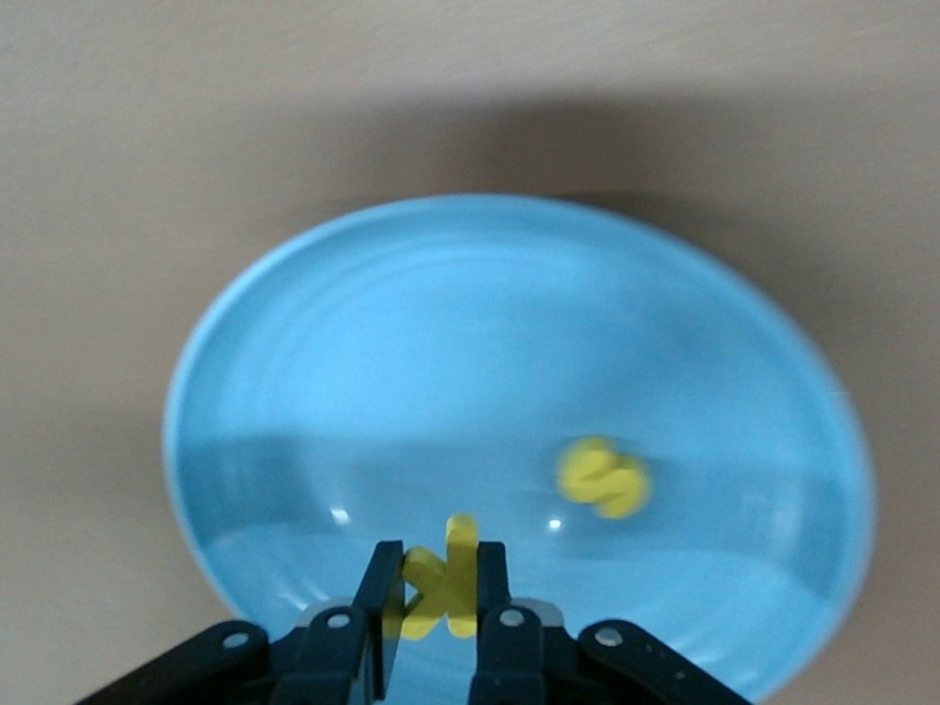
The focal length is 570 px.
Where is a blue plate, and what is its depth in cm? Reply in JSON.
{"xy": [442, 338], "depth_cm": 16.2}
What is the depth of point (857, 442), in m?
0.164
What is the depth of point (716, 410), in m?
0.152
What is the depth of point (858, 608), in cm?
18.9
